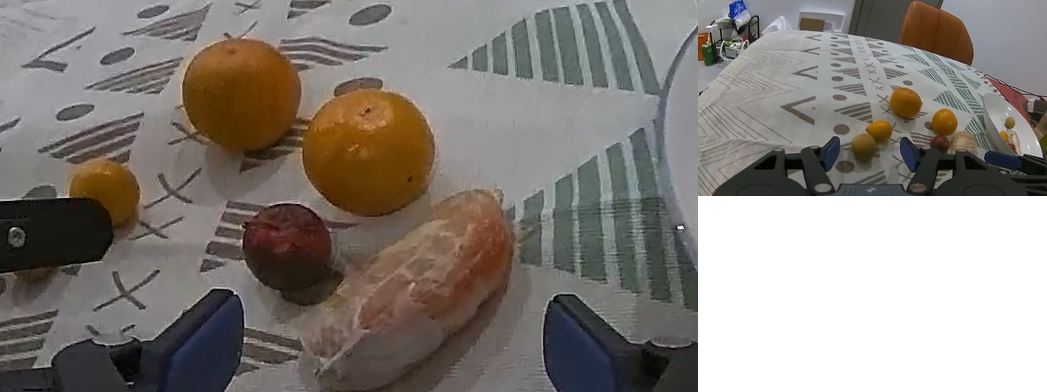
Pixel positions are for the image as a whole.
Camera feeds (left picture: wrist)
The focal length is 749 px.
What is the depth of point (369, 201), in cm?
20.6
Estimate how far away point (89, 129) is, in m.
0.29
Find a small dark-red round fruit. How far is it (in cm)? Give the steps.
Pixel: (289, 247)
Endpoints: (243, 247), (331, 247)
Apparent size = 331 - 243 = 88 px
Actual size: about 2.4 cm
Depth = focal length * actual size / apparent size = 749 * 2.4 / 88 = 20.4 cm
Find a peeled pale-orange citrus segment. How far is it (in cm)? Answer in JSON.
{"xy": [415, 292], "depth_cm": 16.6}
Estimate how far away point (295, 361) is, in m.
0.18
